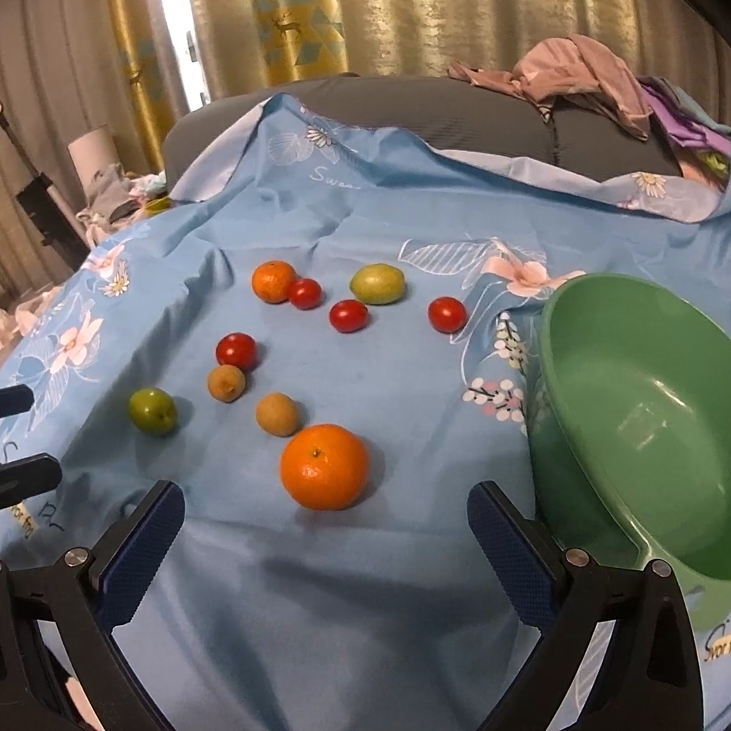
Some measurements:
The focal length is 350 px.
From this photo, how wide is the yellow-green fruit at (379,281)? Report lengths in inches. 1.8 in.
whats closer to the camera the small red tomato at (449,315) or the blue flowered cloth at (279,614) The blue flowered cloth.
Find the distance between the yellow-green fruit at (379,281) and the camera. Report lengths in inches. 10.7 in.
